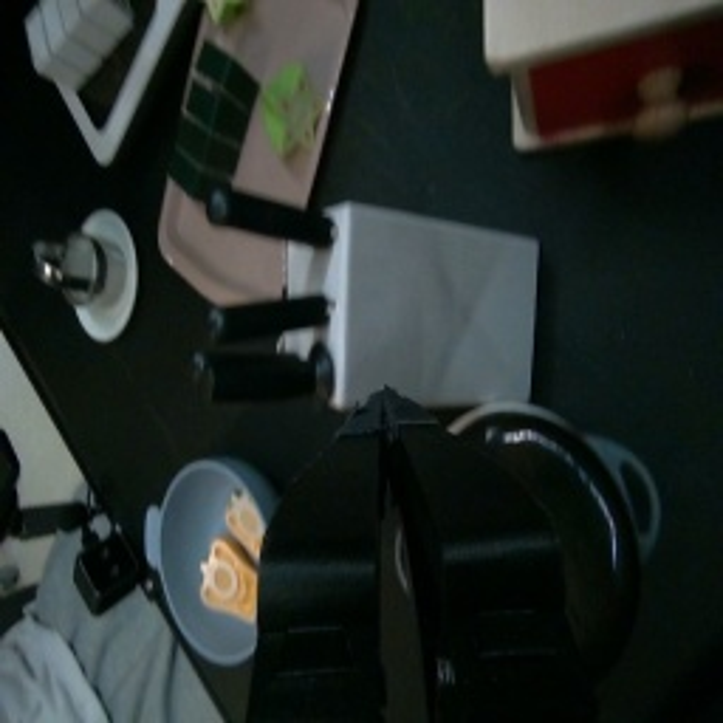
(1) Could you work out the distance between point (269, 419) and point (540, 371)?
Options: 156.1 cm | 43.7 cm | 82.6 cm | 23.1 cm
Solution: 23.1 cm
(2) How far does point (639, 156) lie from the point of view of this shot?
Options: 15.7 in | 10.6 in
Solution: 10.6 in
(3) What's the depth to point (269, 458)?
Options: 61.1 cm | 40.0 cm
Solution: 40.0 cm
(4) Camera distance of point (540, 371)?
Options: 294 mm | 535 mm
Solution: 294 mm
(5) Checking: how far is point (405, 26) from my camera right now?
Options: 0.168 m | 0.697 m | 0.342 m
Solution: 0.342 m
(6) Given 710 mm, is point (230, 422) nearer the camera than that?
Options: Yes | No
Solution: Yes
